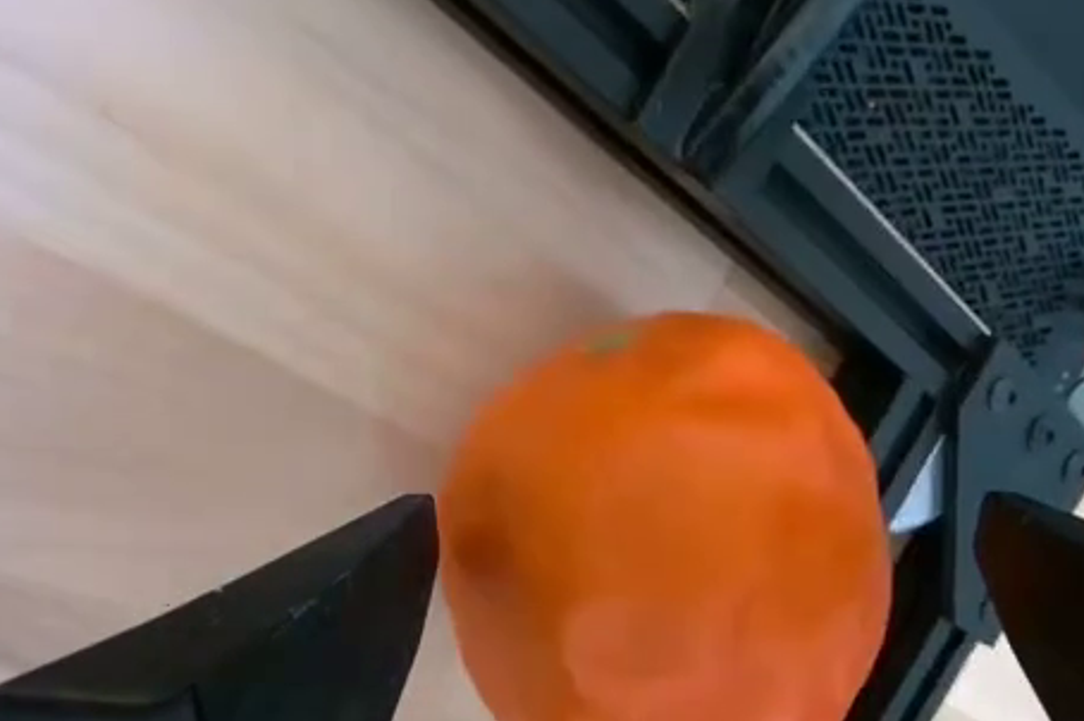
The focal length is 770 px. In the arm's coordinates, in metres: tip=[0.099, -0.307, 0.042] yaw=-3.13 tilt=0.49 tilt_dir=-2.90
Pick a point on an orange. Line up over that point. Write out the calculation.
Orange: at (664, 552)
Going straight down, the gripper lands at: (703, 519)
Offset right in the image ≈ -0.007 m
Offset up in the image ≈ -0.003 m
Image right, in the arm's axes = (cos(yaw), sin(yaw)) = (cos(-3.13), sin(-3.13)) = (-1.000, -0.012)
Image up, in the arm's axes = (-sin(yaw), cos(yaw)) = (0.012, -1.000)
Move = offset right × image right + offset up × image up = -0.007 × (-1.000, -0.012) + (-0.003) × (0.012, -1.000) = (0.007, 0.003) m
Target = tip + move = (0.099, -0.307) + (0.007, 0.003) = (0.106, -0.304) m
Length of the move = √(0.007² + 0.003²) = 0.008 m
Already lined up (within 0.02 m)? 0.008 < 0.02, so yes
